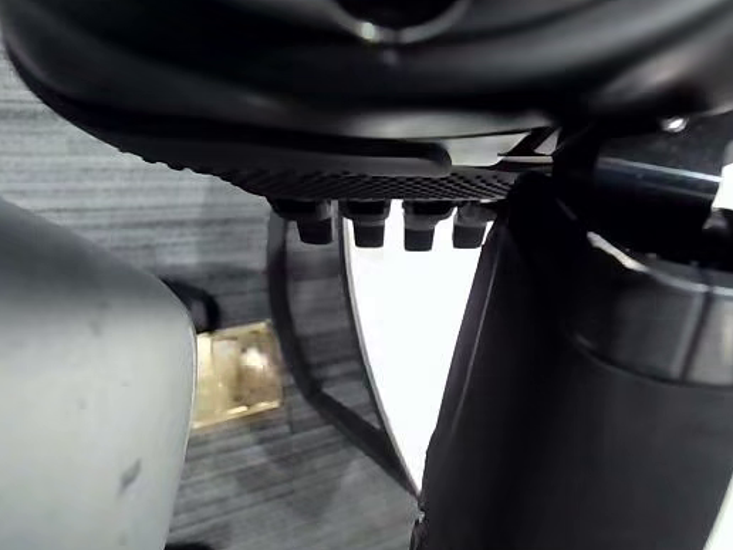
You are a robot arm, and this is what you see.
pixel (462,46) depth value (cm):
4.4
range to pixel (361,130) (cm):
5.6
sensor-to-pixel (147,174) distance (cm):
59.5
